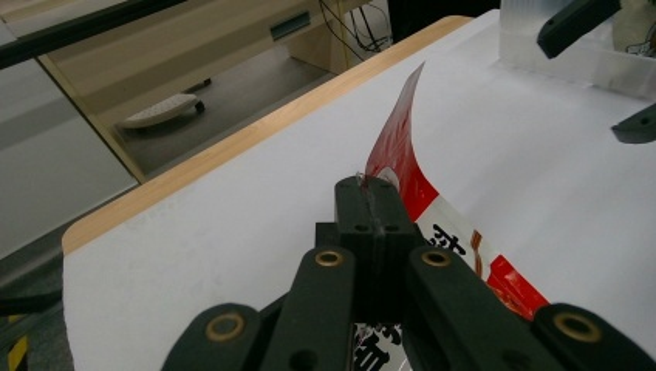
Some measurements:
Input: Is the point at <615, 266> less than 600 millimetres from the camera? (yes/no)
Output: yes
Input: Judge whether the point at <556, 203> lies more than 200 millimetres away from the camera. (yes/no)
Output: yes
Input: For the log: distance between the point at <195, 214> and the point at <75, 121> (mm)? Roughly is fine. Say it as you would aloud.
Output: one thousand seventy-three millimetres
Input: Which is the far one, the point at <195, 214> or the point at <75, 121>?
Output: the point at <75, 121>
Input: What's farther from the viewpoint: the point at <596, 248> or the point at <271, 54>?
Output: the point at <271, 54>
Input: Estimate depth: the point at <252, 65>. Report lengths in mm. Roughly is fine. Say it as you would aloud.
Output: two thousand one hundred fifty-two millimetres
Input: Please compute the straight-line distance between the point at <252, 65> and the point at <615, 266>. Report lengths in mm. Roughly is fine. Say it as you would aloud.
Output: two thousand one hundred eighty-seven millimetres
